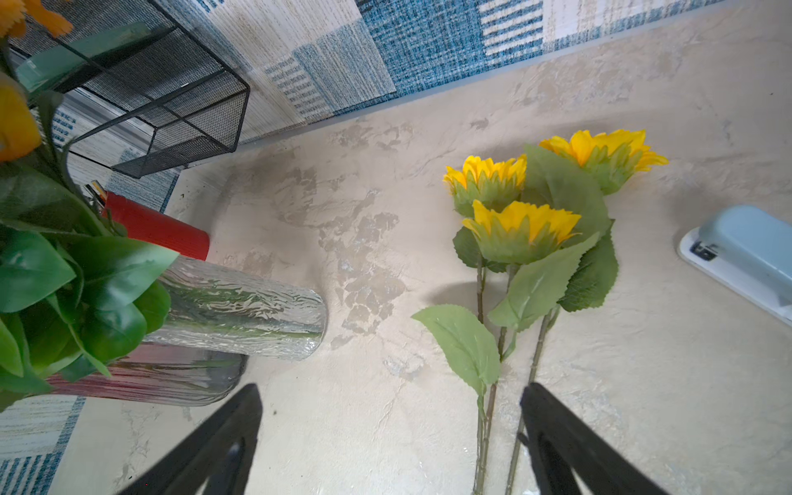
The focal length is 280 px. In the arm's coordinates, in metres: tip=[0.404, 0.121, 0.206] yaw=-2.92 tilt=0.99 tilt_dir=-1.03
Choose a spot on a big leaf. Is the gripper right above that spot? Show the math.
Big leaf: at (466, 341)
Where the gripper would land: (480, 397)
Offset right in the picture: about -0.006 m
Offset up in the picture: about 0.041 m
Picture right, in the arm's axes = (cos(yaw), sin(yaw)) = (cos(-2.92), sin(-2.92)) = (-0.976, -0.220)
Picture up, in the arm's axes = (-sin(yaw), cos(yaw)) = (0.220, -0.976)
Move = offset right * picture right + offset up * picture up = -0.006 * (-0.976, -0.220) + 0.041 * (0.220, -0.976) = (0.015, -0.039) m
Target = tip + move = (0.404, 0.121) + (0.015, -0.039) = (0.419, 0.082) m
Length of the move = sqrt(0.015^2 + (-0.039)^2) = 0.042 m
Lined up (within 0.02 m)? 0.042 >= 0.02, so no
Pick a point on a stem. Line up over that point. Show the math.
Stem: at (548, 320)
Where the gripper would land: (480, 397)
Offset right in the picture: about 0.063 m
Offset up in the picture: about 0.057 m
Picture right, in the arm's axes = (cos(yaw), sin(yaw)) = (cos(-2.92), sin(-2.92)) = (-0.976, -0.220)
Picture up, in the arm's axes = (-sin(yaw), cos(yaw)) = (0.220, -0.976)
Move = offset right * picture right + offset up * picture up = 0.063 * (-0.976, -0.220) + 0.057 * (0.220, -0.976) = (-0.049, -0.069) m
Target = tip + move = (0.404, 0.121) + (-0.049, -0.069) = (0.355, 0.052) m
Length of the move = sqrt((-0.049)^2 + (-0.069)^2) = 0.085 m
Lined up already (within 0.02 m)? 0.085 >= 0.02, so no
